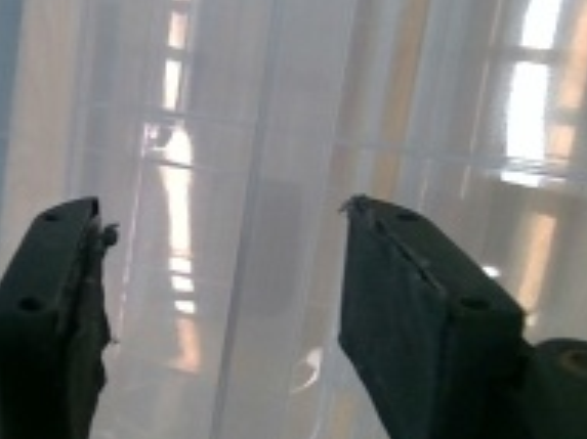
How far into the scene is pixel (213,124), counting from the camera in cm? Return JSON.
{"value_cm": 32}
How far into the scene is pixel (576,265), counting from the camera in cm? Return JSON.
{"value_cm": 26}
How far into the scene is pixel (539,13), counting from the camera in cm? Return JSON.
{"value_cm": 26}
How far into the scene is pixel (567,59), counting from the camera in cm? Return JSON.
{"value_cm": 26}
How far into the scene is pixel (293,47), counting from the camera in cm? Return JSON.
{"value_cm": 30}
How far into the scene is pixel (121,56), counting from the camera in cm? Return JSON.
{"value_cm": 34}
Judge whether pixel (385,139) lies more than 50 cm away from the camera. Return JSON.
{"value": false}
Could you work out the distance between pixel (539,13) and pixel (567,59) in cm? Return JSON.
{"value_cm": 2}
